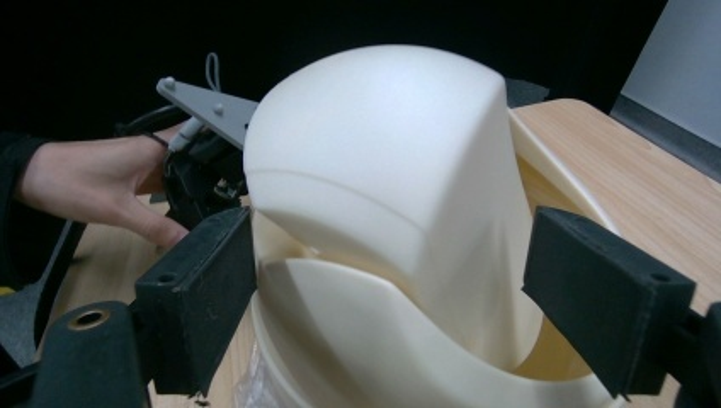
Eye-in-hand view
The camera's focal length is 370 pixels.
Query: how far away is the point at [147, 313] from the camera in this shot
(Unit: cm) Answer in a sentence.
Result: The point at [147, 313] lies at roughly 6.2 cm from the camera.
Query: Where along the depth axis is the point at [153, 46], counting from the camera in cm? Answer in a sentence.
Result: The camera sees the point at [153, 46] at a depth of 100.9 cm.
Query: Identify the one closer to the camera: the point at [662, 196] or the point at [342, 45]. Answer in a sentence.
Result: Between the point at [342, 45] and the point at [662, 196], the nearer to the camera turns out to be the point at [662, 196].
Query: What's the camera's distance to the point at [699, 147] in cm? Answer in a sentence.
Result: The camera's distance to the point at [699, 147] comes out to 129.3 cm.
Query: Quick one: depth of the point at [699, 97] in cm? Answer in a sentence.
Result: Seen from the camera, the point at [699, 97] lies at a depth of 126.5 cm.
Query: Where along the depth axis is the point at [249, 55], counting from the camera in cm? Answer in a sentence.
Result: The point at [249, 55] sits 116.6 cm from the camera.
